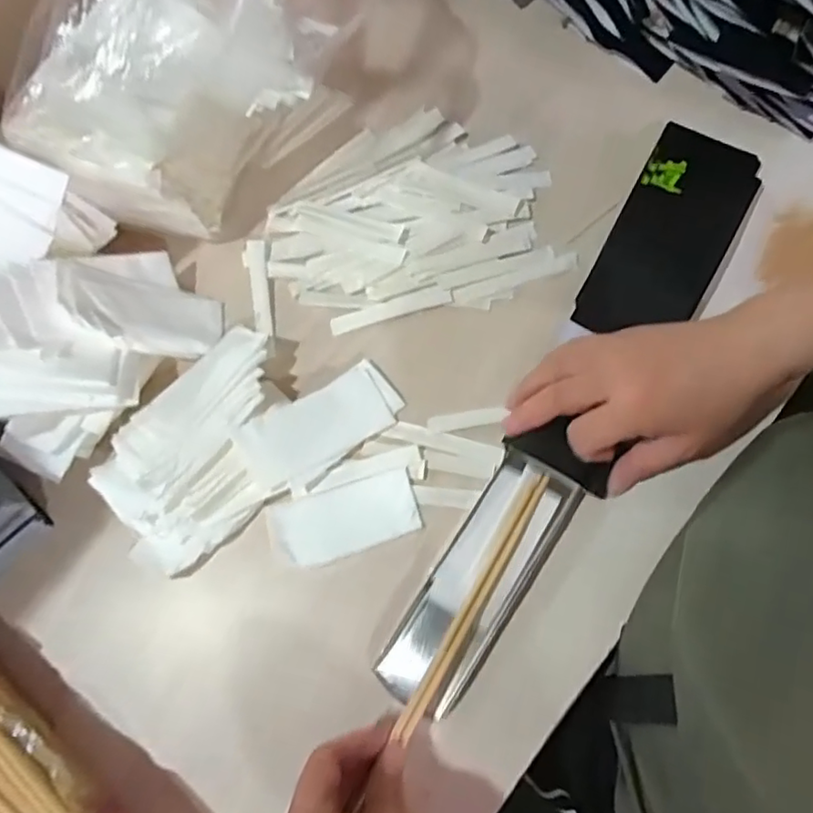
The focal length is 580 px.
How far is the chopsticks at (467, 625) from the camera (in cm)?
36.8
